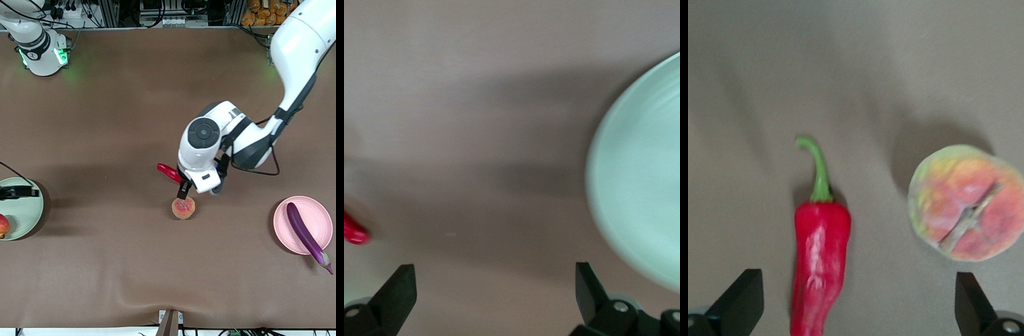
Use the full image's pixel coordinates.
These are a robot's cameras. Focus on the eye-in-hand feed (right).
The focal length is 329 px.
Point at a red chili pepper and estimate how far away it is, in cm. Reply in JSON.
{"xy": [819, 261], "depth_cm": 22.9}
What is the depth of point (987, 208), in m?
0.186
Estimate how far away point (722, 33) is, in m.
0.229
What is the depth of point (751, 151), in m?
0.246
